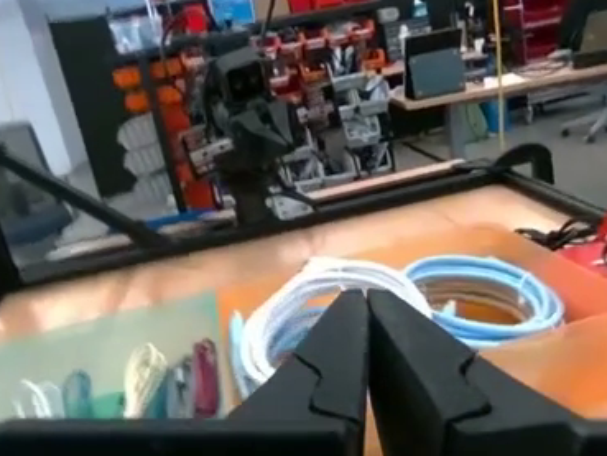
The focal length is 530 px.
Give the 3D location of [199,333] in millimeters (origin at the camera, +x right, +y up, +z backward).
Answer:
(-86, -87, -446)

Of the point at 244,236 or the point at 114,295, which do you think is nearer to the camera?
the point at 114,295

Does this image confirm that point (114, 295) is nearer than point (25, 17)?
Yes

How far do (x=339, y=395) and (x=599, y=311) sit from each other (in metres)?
0.35

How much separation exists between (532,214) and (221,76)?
15.99 inches

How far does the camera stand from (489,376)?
68 millimetres

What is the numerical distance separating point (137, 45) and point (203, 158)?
8.037 feet

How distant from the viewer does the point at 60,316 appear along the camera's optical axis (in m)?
0.64

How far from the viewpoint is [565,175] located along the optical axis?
329.5cm

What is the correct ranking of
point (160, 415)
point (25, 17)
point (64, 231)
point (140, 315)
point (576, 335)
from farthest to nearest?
1. point (25, 17)
2. point (64, 231)
3. point (140, 315)
4. point (160, 415)
5. point (576, 335)

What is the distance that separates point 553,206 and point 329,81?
1.81 meters

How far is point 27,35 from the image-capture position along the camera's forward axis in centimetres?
445.9

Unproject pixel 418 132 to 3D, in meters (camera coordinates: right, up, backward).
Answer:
(0.881, 0.731, -4.076)

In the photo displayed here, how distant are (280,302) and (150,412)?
12.7 cm

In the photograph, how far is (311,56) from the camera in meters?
2.36

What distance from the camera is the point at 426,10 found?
469.7 centimetres

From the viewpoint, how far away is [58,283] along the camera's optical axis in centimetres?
76.0

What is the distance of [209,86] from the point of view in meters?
0.61

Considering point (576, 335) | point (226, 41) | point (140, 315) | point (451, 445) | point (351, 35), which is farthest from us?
point (351, 35)

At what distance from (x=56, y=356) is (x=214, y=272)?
0.850 feet

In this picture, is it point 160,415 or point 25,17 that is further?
point 25,17

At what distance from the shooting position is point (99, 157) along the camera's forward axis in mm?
4600

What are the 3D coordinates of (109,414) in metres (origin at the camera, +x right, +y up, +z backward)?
(-0.155, -0.148, -0.431)
